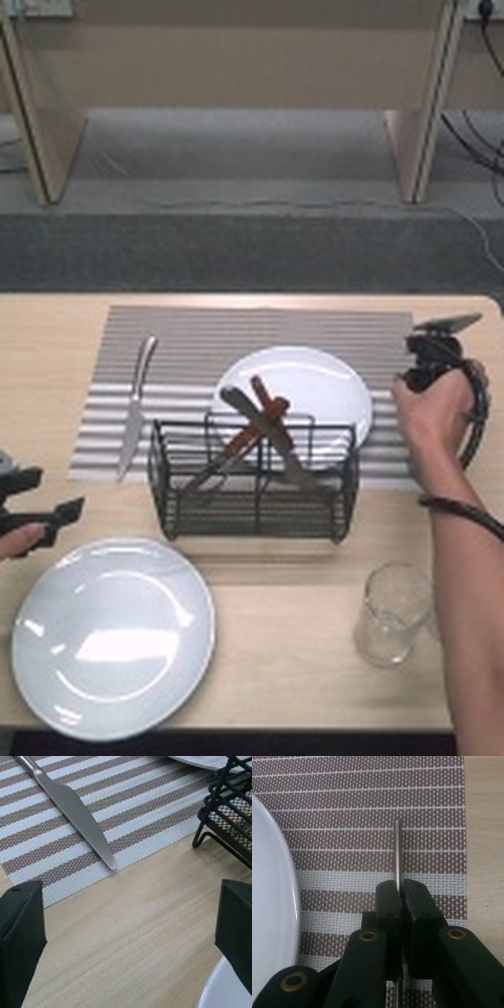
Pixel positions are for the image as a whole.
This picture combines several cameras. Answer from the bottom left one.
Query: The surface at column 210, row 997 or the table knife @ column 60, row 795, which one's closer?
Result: the surface at column 210, row 997
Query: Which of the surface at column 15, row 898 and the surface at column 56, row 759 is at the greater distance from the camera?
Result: the surface at column 56, row 759
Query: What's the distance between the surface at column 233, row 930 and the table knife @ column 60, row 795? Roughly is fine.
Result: 19 cm
